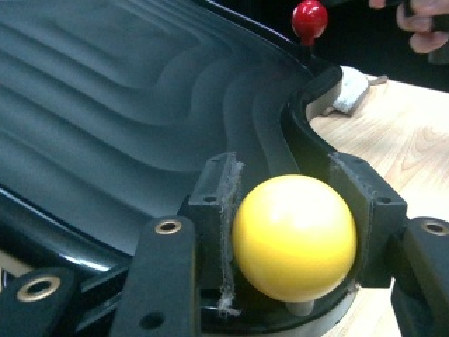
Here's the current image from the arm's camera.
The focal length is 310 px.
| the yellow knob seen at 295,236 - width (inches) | 1.3 |
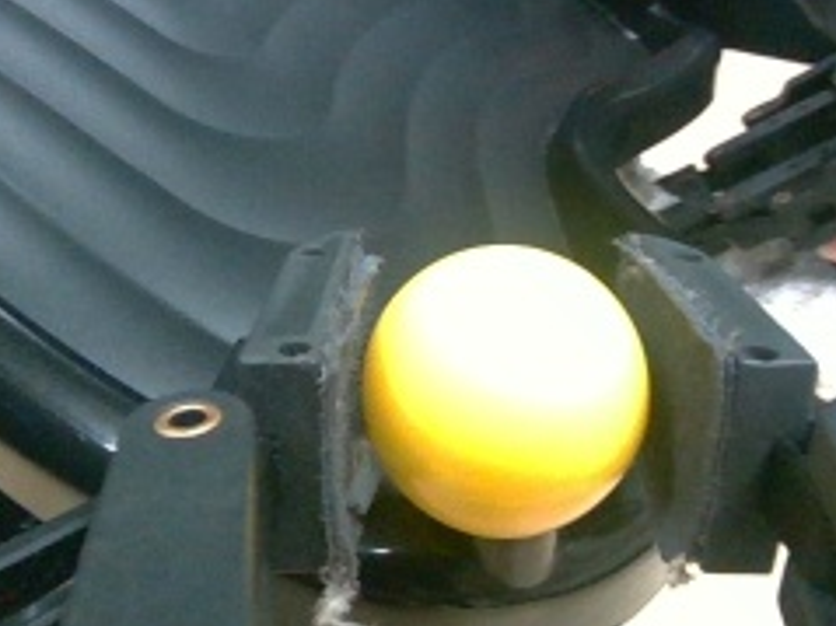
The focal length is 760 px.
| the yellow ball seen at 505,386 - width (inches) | 1.3 |
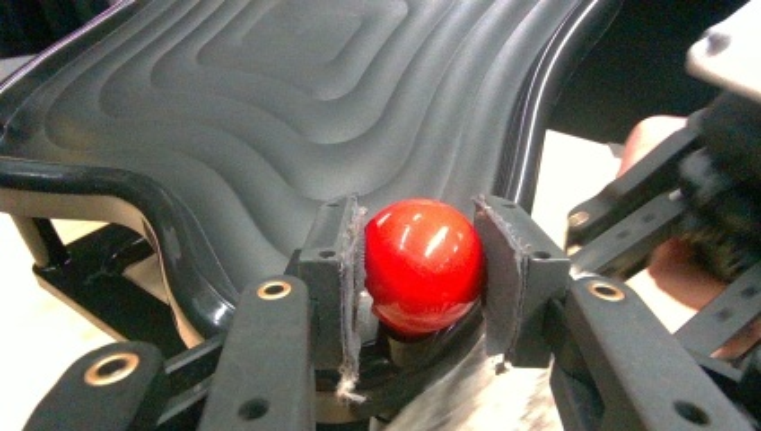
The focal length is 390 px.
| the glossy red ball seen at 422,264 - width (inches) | 1.1 |
